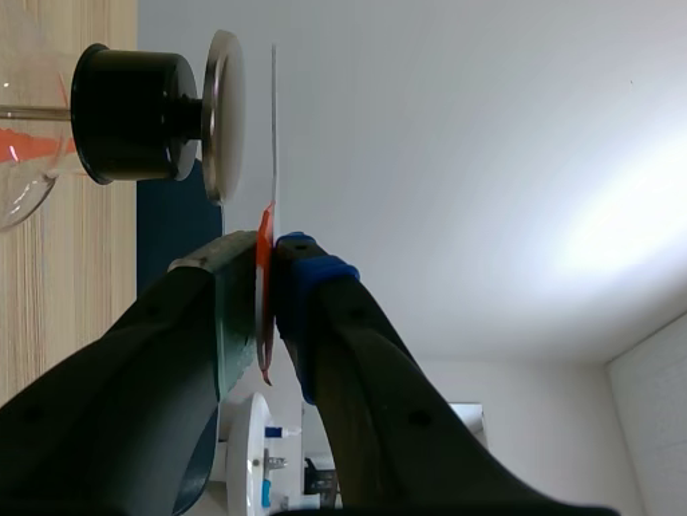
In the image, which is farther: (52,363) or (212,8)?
(212,8)

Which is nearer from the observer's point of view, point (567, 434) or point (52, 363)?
point (52, 363)

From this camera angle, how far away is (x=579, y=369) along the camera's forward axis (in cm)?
279.4

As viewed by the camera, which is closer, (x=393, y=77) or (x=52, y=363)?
(x=52, y=363)

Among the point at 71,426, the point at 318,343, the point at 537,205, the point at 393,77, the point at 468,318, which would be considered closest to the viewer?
the point at 71,426

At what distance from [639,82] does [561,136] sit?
215 millimetres

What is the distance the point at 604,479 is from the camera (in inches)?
101.16

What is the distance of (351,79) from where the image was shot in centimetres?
121.2

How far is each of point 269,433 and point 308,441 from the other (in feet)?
0.795

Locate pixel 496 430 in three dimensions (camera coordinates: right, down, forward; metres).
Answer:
(0.755, 0.857, 2.660)

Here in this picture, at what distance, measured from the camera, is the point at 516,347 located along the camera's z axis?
262.2 centimetres

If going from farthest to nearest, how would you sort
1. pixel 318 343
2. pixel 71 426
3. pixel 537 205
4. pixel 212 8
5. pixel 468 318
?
pixel 468 318 > pixel 537 205 > pixel 212 8 > pixel 318 343 > pixel 71 426

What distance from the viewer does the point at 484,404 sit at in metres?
2.712

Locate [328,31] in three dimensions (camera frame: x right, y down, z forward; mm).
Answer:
(-32, -481, 1093)

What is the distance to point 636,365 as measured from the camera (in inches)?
101.66

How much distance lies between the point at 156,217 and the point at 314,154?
2.971 feet

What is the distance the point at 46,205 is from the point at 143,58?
25.6 centimetres

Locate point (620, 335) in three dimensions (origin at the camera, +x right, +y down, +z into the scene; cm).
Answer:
(129.2, 36.1, 249.9)

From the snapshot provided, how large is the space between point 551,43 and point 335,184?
679 millimetres

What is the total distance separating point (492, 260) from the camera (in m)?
1.927

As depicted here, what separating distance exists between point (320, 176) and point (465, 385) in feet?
5.475

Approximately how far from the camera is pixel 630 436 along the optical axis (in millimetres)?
2612

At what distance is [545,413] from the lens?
8.851 feet
